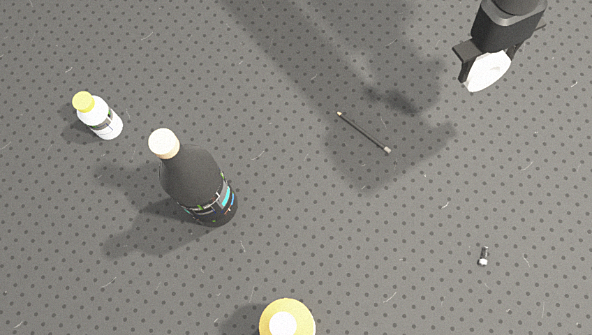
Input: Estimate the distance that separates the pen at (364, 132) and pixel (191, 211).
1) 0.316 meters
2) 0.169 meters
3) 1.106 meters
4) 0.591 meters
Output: 1)
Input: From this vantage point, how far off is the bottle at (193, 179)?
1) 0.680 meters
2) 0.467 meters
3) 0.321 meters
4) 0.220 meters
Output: 1)
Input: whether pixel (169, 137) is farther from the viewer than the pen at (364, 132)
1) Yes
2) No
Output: 2)
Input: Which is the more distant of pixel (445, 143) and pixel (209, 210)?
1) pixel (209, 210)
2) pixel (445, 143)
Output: 2)
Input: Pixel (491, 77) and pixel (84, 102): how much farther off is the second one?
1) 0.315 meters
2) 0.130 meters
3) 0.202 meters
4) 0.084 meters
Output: 2)
